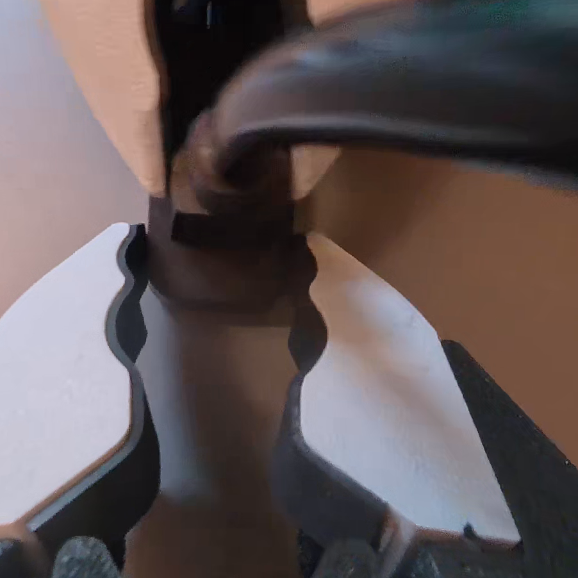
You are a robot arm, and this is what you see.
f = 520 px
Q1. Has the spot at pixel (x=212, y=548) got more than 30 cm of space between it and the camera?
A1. No.

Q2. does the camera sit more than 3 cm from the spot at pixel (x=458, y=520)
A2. Yes.

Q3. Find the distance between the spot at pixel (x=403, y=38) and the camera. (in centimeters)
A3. About 4.0 cm.

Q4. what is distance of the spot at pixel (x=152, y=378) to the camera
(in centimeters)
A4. About 14.7 cm.

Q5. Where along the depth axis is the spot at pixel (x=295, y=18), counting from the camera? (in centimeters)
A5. About 8.7 cm.

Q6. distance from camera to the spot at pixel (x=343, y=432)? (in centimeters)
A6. About 7.7 cm.

